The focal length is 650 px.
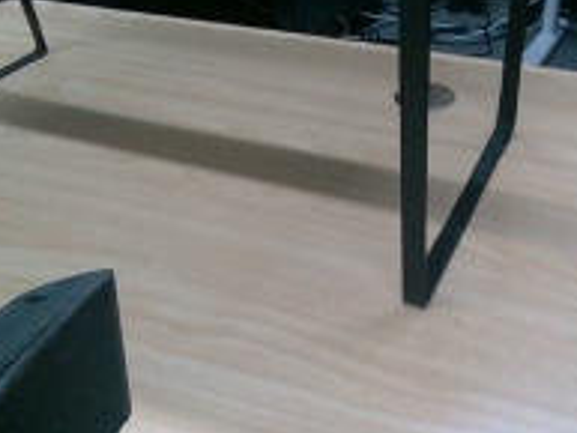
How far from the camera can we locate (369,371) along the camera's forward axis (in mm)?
301

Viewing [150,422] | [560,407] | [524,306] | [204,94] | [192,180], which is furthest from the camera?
[204,94]

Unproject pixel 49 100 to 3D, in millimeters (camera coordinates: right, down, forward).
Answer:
(-199, -97, 581)

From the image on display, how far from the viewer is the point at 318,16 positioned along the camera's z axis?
207.7 cm

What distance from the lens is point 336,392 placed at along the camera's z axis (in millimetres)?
295

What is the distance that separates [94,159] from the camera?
1.608 feet

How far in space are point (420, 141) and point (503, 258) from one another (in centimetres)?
11.8

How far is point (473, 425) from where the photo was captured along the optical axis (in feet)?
0.883

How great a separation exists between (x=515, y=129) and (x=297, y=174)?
16.2 cm

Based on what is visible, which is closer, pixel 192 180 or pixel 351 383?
pixel 351 383

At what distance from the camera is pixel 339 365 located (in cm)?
30.6

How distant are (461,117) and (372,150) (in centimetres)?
7.9

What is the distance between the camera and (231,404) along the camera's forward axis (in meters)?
0.297

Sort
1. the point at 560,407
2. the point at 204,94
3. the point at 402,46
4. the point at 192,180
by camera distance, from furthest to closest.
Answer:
the point at 204,94
the point at 192,180
the point at 560,407
the point at 402,46

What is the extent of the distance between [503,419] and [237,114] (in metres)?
0.331

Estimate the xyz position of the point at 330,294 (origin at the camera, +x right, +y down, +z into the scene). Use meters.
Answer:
(0.023, 0.042, 0.347)

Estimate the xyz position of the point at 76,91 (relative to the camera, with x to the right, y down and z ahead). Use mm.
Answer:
(-179, -107, 590)

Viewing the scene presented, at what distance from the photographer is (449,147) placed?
448mm

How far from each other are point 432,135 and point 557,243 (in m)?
0.140

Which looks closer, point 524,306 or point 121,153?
point 524,306

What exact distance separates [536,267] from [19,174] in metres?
0.358

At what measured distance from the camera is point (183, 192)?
44.3 cm

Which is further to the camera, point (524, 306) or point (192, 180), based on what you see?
point (192, 180)
